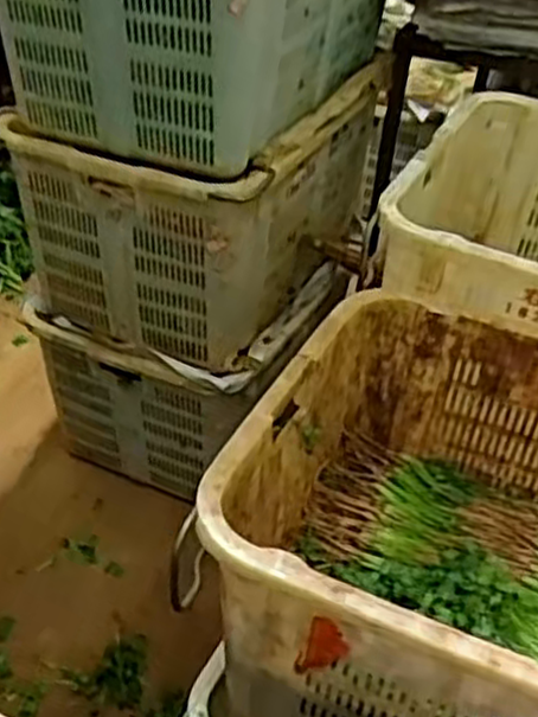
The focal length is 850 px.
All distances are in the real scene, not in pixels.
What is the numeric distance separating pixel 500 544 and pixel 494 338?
24.5cm

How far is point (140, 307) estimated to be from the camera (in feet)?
4.811

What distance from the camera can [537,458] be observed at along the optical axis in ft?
3.558

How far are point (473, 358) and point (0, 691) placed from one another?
925 millimetres

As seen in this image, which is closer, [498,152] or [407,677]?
[407,677]

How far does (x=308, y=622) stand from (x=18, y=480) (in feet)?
3.594

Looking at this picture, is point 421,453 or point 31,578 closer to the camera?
point 421,453

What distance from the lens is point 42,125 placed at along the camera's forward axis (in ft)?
4.433

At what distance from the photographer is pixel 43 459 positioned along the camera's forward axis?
1.758 meters

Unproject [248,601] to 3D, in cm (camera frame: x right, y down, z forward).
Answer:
(-1.9, 22.8, 78.1)

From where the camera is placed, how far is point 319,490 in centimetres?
106.7

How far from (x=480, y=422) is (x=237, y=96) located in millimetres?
555

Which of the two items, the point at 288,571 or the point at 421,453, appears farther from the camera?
the point at 421,453

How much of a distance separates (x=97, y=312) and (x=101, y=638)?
57.4 centimetres

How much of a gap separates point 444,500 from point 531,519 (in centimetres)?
10.6

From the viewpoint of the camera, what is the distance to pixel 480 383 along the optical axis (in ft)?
3.466

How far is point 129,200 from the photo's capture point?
4.367ft

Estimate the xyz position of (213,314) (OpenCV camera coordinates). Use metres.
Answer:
(-0.092, -0.069, 1.421)

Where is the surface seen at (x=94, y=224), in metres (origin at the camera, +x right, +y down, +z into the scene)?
(-0.284, -0.213, 1.398)

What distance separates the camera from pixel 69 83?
1.272 metres

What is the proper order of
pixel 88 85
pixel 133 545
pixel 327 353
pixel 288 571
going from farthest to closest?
1. pixel 133 545
2. pixel 88 85
3. pixel 327 353
4. pixel 288 571

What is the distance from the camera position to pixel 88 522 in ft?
5.457

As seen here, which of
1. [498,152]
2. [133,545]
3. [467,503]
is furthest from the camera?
[133,545]
